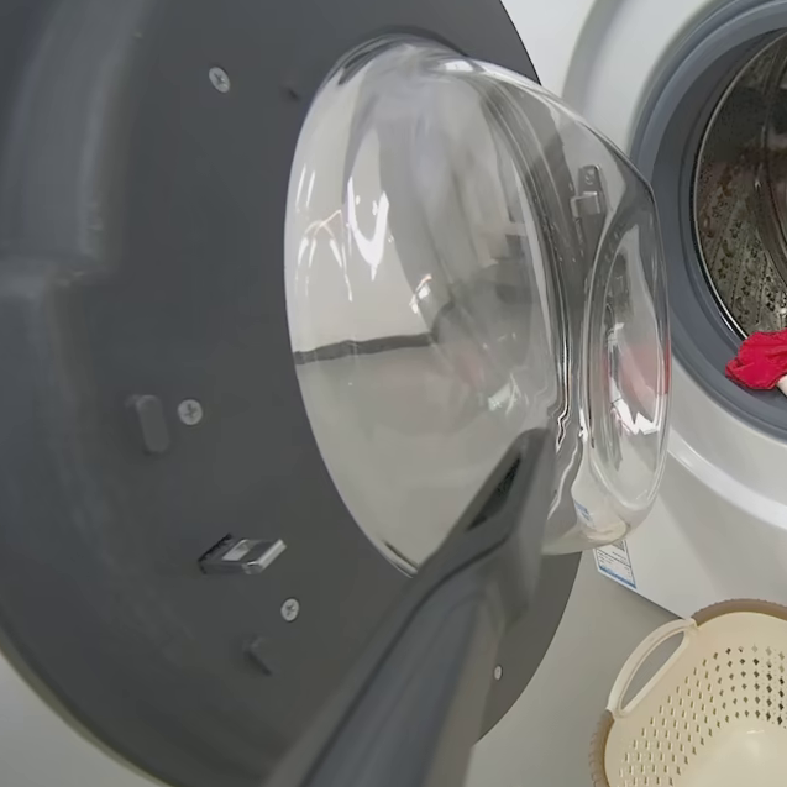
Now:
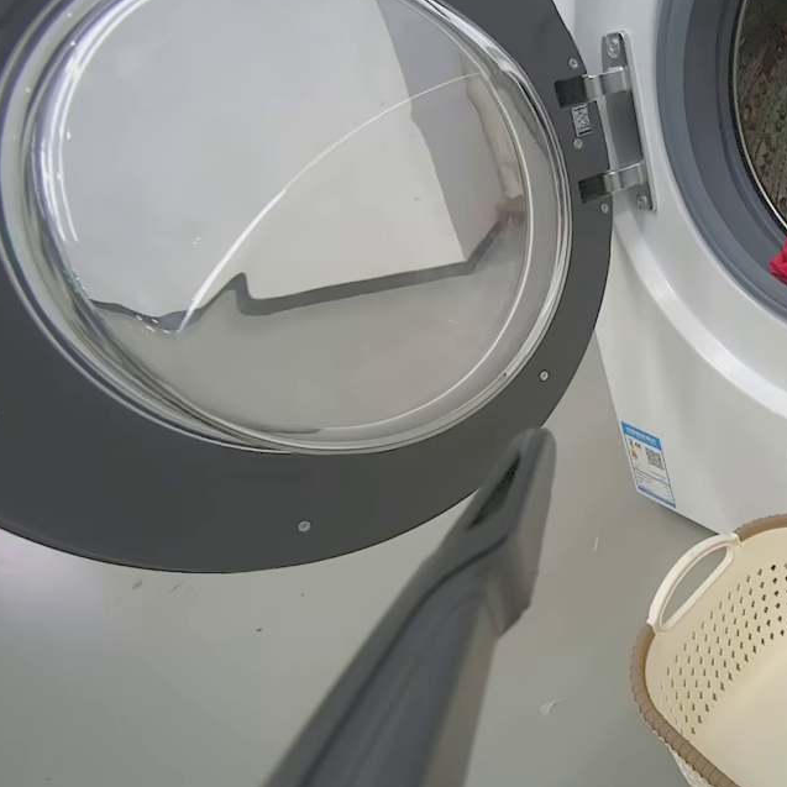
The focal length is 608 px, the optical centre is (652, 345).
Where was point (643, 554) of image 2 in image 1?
[600, 637]
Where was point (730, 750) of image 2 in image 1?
out of view
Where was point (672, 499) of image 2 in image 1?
[633, 580]
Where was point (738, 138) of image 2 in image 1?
[696, 245]
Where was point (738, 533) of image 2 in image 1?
[695, 618]
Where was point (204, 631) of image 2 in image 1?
hidden
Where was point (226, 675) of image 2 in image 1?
hidden
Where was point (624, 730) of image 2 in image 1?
out of view
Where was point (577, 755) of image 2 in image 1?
out of view
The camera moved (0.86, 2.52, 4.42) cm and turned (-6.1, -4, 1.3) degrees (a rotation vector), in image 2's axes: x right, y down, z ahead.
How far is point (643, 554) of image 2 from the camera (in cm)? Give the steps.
Match in image 1: (600, 637)
Lens distortion: small
Corrected for the turn = (600, 637) rotated by (6.1, 4, -1.3) degrees = (650, 561)
Shift in x = 650 - 643 = 7 px, too small to triangulate
Depth by eye ≈ 71.0 cm
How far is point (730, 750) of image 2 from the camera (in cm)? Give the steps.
Match in image 1: out of view, so can't triangulate
Depth by eye ≈ 49.2 cm
